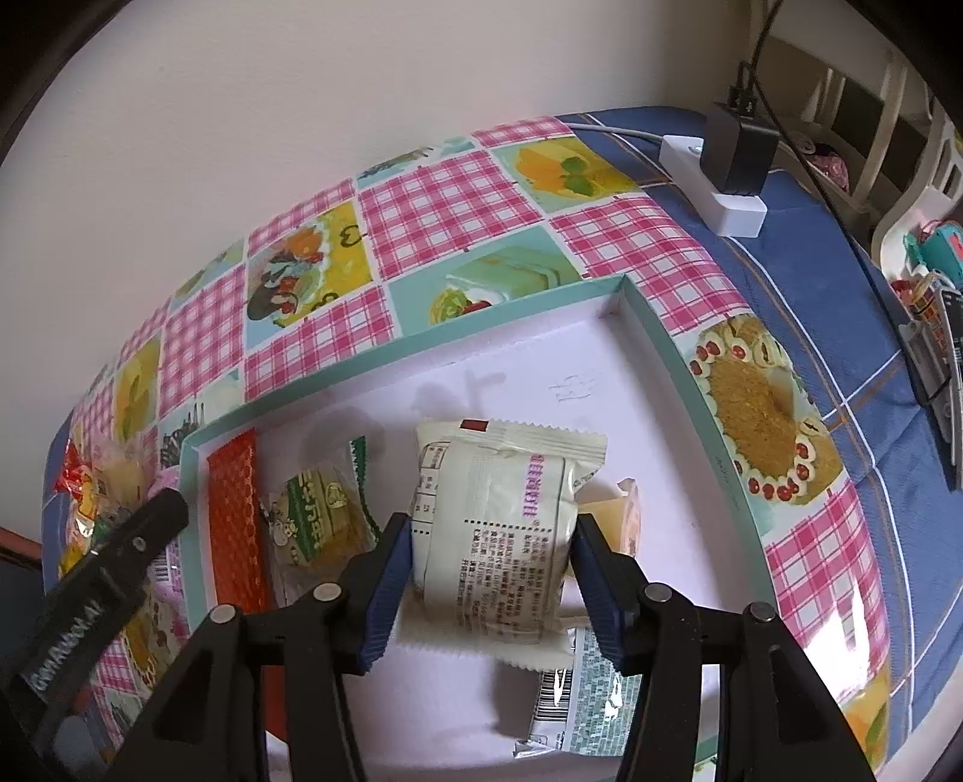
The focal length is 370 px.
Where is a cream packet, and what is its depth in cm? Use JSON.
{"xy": [493, 509], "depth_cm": 10.8}
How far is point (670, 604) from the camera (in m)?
0.068
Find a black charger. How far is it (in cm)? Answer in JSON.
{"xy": [740, 156], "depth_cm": 15.3}
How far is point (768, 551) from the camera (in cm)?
13.5
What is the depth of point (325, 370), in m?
0.180
